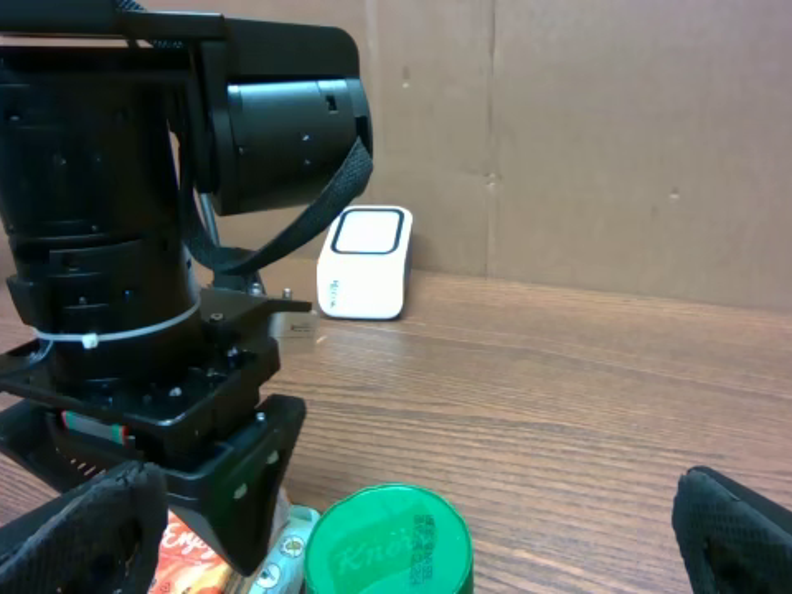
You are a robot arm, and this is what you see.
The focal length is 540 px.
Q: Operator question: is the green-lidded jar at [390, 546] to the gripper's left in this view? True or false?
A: true
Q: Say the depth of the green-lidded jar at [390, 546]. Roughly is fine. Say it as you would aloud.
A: twenty-one centimetres
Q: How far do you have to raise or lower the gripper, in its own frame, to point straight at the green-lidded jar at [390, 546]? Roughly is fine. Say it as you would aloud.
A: ten centimetres down
